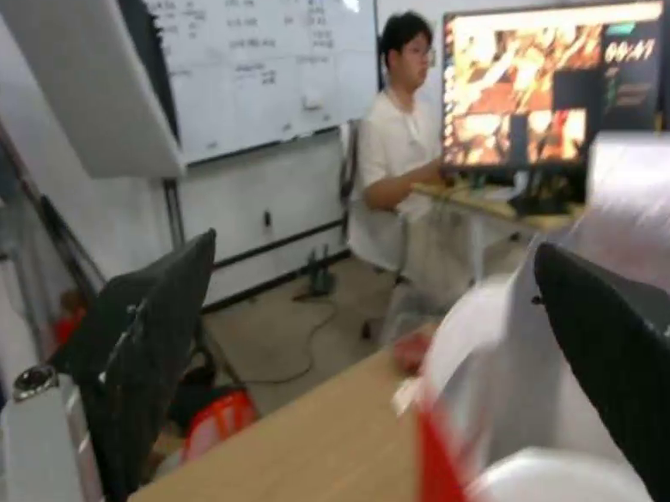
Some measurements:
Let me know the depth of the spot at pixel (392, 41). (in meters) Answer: 1.978 meters
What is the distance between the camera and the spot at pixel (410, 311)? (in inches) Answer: 29.6 inches
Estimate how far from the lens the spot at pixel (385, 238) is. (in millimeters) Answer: 1990 millimeters
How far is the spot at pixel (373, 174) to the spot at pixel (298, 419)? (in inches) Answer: 54.7 inches
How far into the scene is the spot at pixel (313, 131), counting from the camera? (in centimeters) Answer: 291.2 centimeters
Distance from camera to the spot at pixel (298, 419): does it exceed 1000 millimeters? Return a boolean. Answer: False
